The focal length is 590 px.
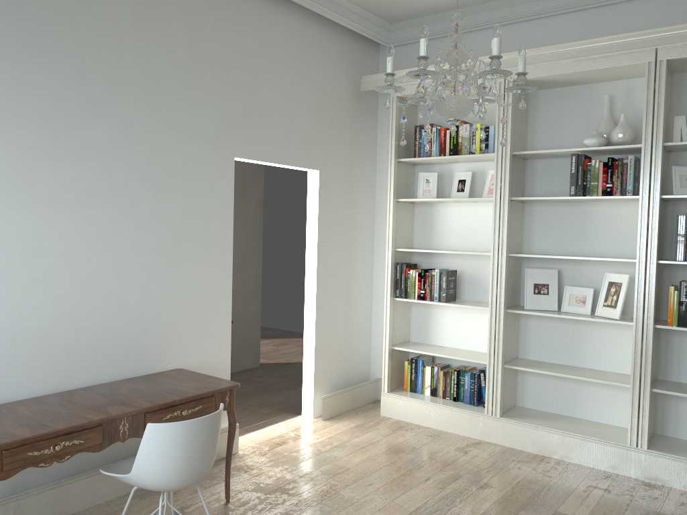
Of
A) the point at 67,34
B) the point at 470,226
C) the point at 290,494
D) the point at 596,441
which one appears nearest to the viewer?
the point at 67,34

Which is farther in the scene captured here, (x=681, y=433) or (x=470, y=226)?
(x=470, y=226)

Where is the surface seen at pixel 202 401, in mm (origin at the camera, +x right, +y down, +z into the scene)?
(-733, 747, 3089)

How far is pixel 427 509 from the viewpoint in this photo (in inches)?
129

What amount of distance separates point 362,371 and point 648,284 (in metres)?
2.54

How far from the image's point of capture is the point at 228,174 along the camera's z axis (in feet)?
13.1

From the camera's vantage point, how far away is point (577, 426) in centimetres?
418

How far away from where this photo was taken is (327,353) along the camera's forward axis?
16.2 ft

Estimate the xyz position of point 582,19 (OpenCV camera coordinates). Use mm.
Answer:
(1729, -1724, 4300)

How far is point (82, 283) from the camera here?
320 cm

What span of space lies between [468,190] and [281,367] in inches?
121

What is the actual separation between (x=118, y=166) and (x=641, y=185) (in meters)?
3.16

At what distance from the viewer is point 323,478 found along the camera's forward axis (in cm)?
366

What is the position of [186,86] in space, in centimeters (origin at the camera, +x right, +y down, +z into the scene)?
(-97, -106, 368)

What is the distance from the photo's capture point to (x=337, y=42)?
15.9ft

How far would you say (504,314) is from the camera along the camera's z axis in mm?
4311

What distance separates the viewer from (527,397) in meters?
4.60

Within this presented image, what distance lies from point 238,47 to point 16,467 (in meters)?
2.84

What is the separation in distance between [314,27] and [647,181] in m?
2.65

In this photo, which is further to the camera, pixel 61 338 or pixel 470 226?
pixel 470 226

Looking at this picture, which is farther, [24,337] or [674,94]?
[674,94]

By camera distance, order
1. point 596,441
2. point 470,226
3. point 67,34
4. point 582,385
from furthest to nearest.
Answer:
point 470,226 → point 582,385 → point 596,441 → point 67,34

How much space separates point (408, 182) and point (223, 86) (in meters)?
1.85
